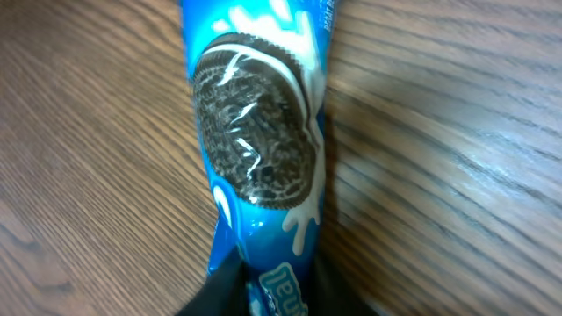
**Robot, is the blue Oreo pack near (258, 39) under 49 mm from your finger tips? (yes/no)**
no

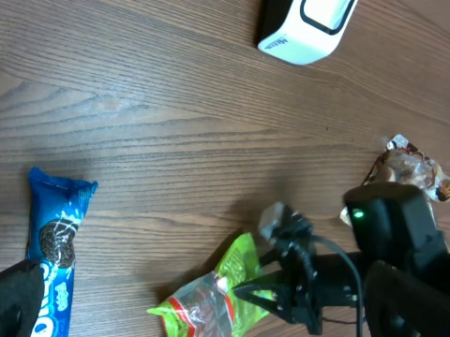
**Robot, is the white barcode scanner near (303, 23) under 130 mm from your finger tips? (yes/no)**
no

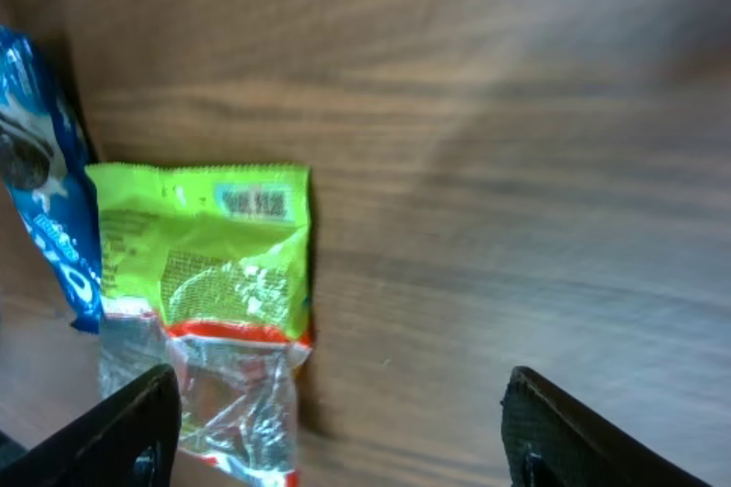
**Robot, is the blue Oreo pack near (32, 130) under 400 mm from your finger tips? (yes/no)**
yes

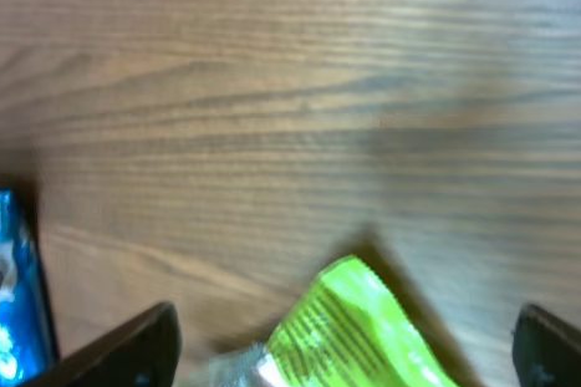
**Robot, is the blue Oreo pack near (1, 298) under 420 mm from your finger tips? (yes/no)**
yes

